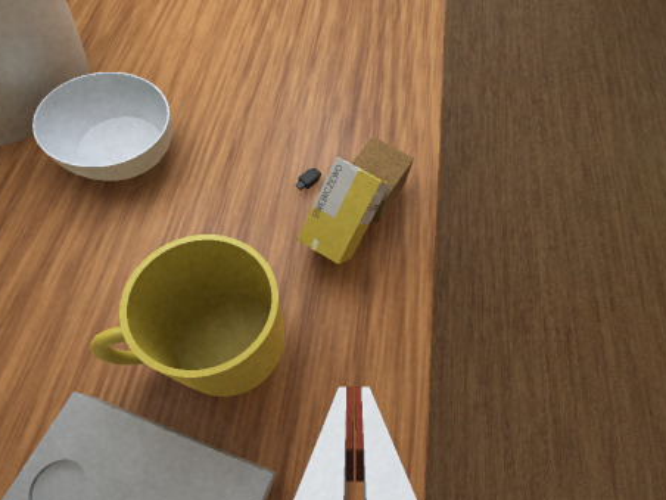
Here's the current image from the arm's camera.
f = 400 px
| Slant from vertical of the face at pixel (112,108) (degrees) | 40 |
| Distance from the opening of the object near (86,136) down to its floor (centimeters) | 3.7 |
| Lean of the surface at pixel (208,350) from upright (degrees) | 90 |
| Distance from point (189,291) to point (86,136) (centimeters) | 21.1 |
